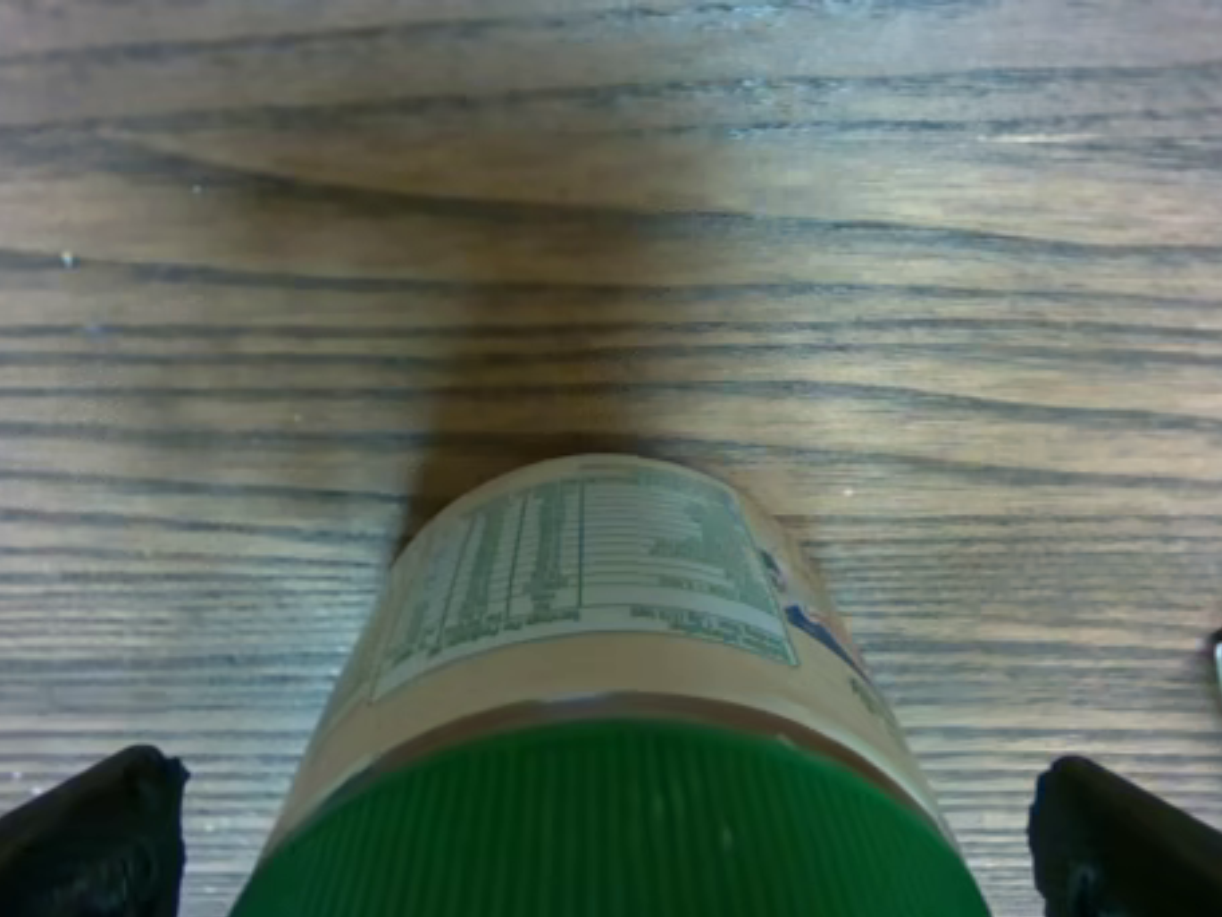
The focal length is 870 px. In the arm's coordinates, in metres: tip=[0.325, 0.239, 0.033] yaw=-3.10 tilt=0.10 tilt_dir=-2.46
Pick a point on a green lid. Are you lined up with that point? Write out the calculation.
Green lid: at (593, 840)
Spot straight below the gripper: (610, 616)
Offset right in the picture ≈ -0.005 m
Offset up in the picture ≈ 0.022 m, ignoring height (the point only appears below the landing spot because of the viewpoint)
Picture right, in the arm's axes = (cos(yaw), sin(yaw)) = (cos(-3.10), sin(-3.10)) = (-0.999, -0.042)
Picture up, in the arm's axes = (-sin(yaw), cos(yaw)) = (0.042, -0.999)
Move = offset right × picture right + offset up × picture up = -0.005 × (-0.999, -0.042) + 0.022 × (0.042, -0.999) = (0.006, -0.022) m
Goal = tip + move = (0.325, 0.239) + (0.006, -0.022) = (0.331, 0.217) m
Distance to move = √(0.006² + (-0.022)²) = 0.023 m
Lined up (within 0.02 m)? 0.023 ≥ 0.02, so no
